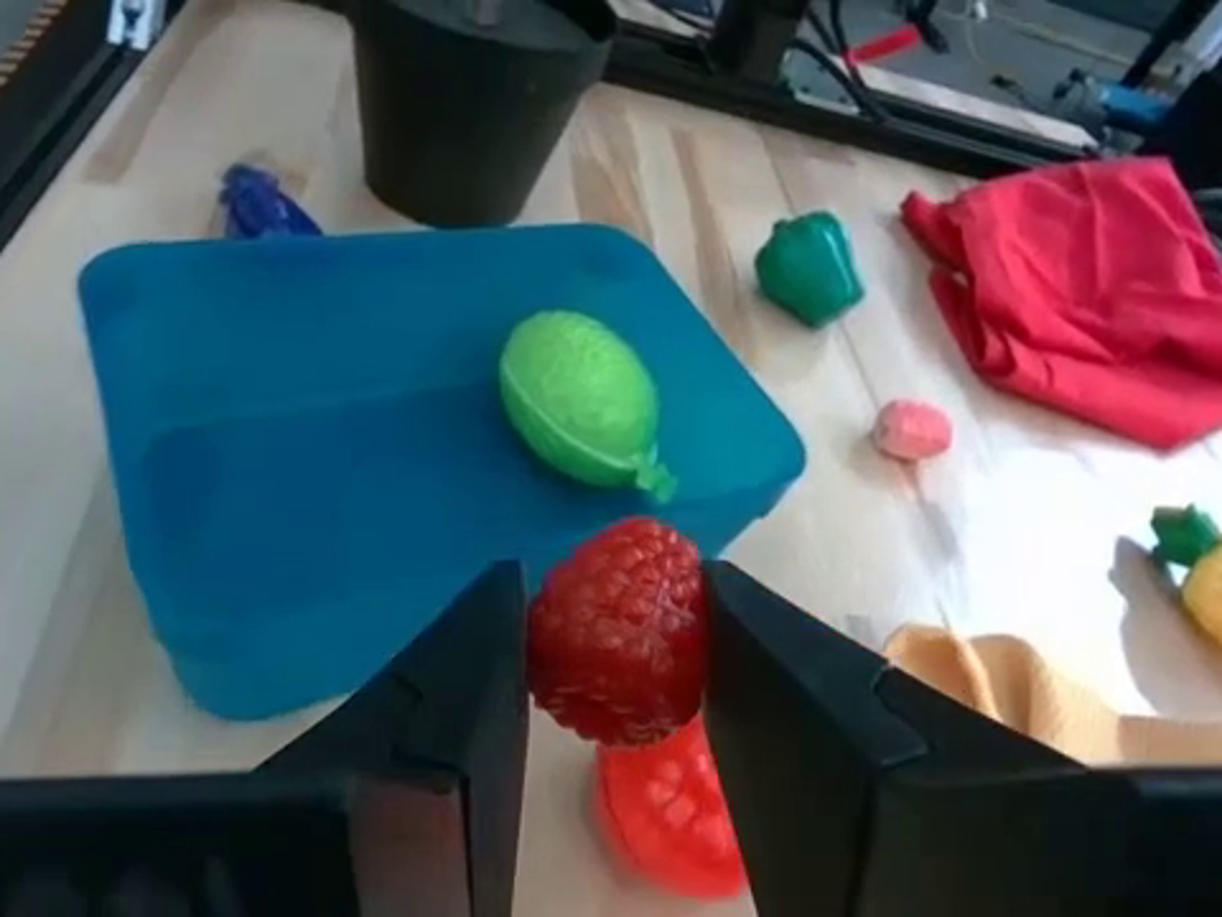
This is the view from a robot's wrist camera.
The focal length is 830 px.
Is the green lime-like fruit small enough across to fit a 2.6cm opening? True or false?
False.

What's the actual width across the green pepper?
4.8cm.

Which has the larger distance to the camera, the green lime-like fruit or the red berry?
The green lime-like fruit.

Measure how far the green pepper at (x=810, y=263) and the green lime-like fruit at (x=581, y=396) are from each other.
18.4cm.

